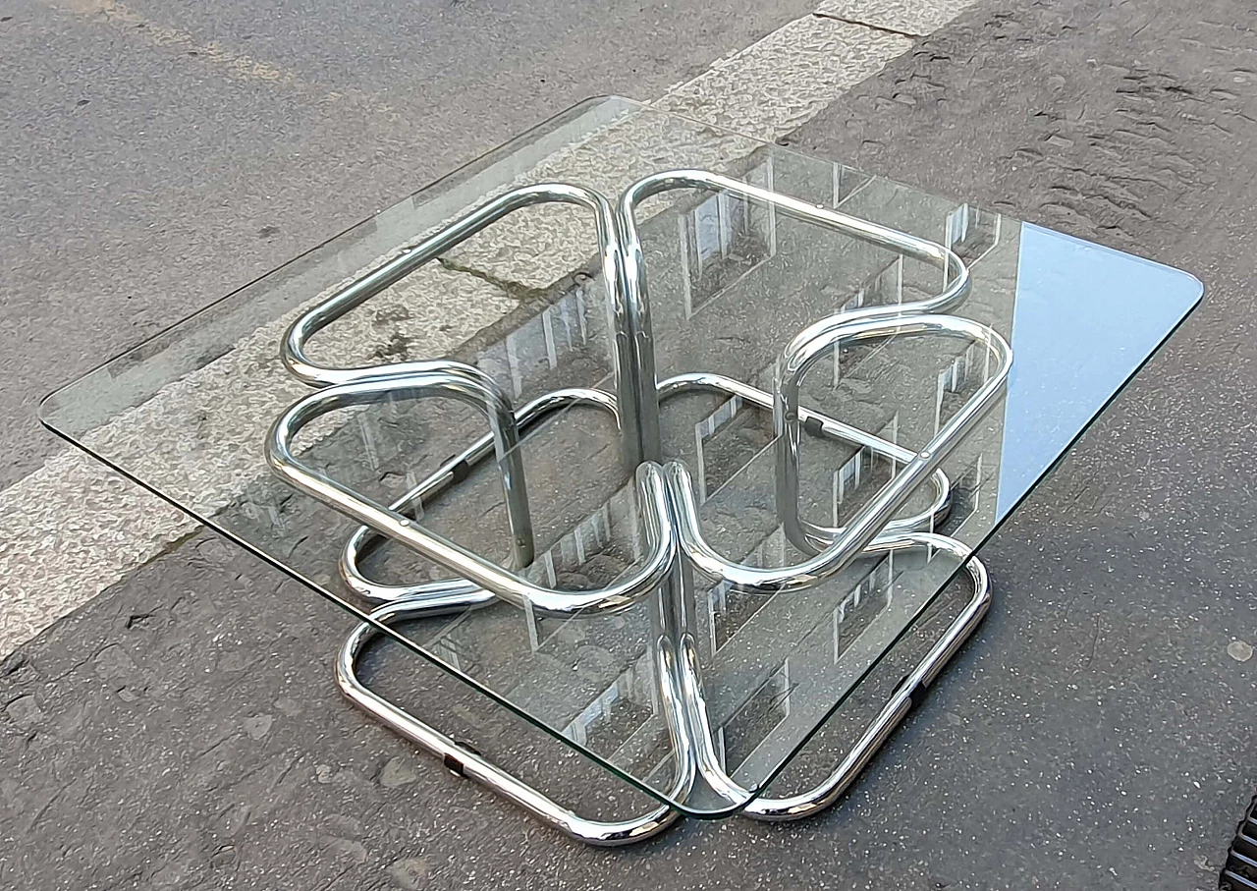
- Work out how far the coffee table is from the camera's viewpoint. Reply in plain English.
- 5.6 feet or so.
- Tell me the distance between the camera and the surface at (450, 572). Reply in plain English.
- The camera is 5.1 feet from the surface at (450, 572).
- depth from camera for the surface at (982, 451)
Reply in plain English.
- It's 5.3 feet away.
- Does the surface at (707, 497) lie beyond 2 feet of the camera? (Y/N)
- Y
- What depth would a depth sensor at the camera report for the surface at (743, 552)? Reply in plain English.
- Somewhere near 5.1 feet.
